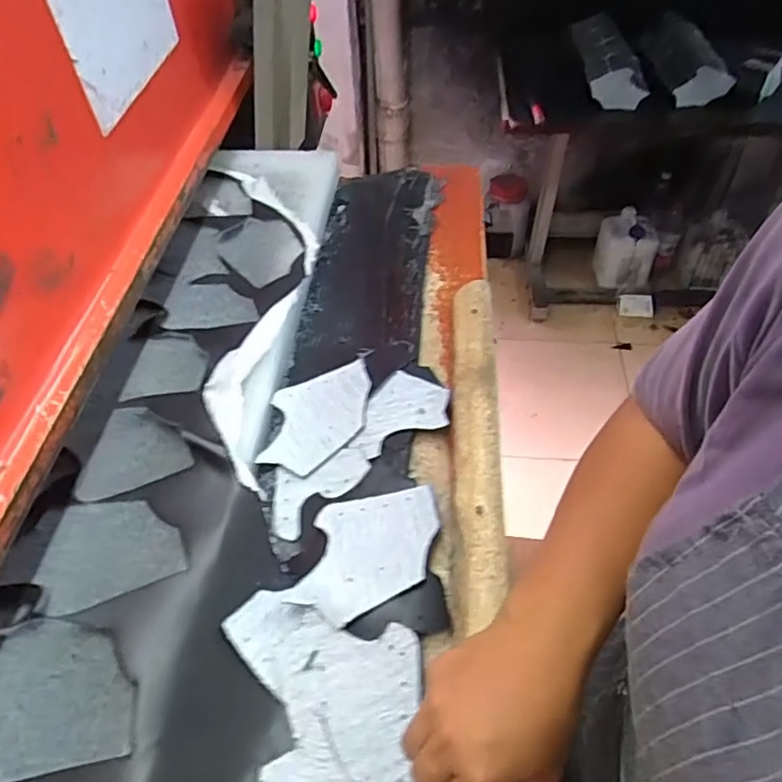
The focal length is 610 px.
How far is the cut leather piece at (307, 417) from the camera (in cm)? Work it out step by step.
Opposite edges: (334, 369), (303, 477)
Actual size ≈ 11.1 cm
Size in the image = √((334 − 303)² + (477 − 369)²) = 112 px
Depth = focal length × actual size ÷ size in the image = 610 × 11.1 ÷ 112 = 60.5 cm
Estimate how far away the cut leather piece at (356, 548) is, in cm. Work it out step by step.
Opposite edges: (284, 600), (430, 489)
Actual size ≈ 14.9 cm
Size in the image = √((430 − 284)² + (600 − 489)²) = 183 px
Depth = focal length × actual size ÷ size in the image = 610 × 14.9 ÷ 183 = 49.7 cm
